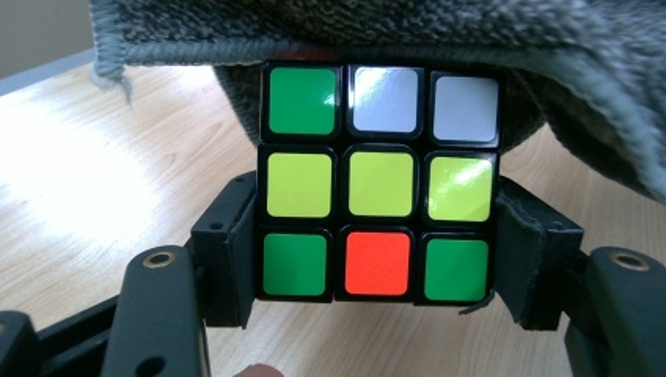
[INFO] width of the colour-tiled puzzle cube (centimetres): 5.8
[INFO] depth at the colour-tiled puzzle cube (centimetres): 8.3
